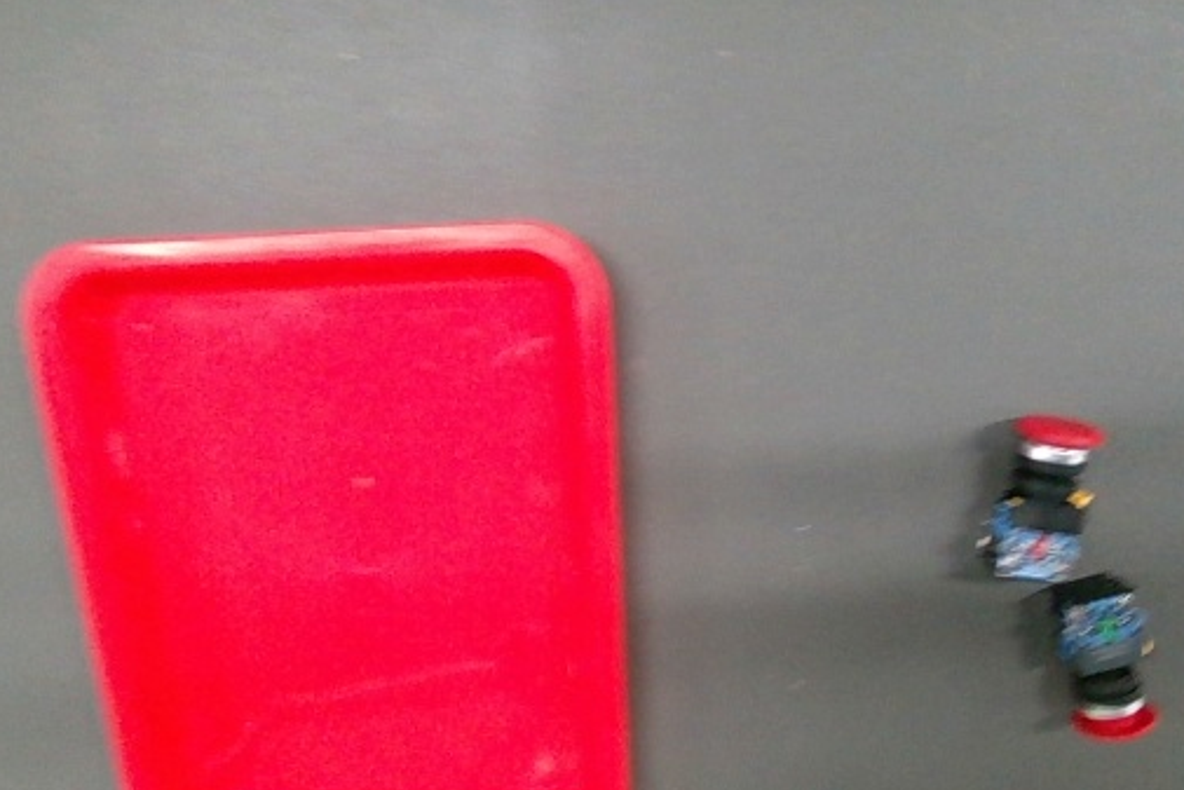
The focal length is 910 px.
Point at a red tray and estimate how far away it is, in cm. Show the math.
Position in the image: (334, 446)
Opposite edges: (78, 568), (619, 543)
Span in pixels = √((619 − 78)² + (568 − 543)²) = 542 px
True span ≈ 26.6 cm
Depth = focal length × true span ÷ span in pixels = 910 × 26.6 ÷ 542 = 44.7 cm
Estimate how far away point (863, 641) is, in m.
0.472
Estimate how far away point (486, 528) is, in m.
0.457
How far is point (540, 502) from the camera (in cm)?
45.2
